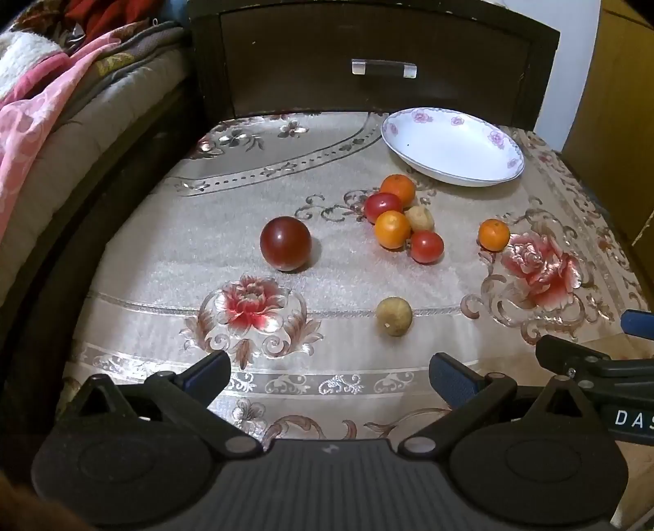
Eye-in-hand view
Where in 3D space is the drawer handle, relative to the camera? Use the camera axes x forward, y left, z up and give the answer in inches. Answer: (13.2, -1.8, 11.5)
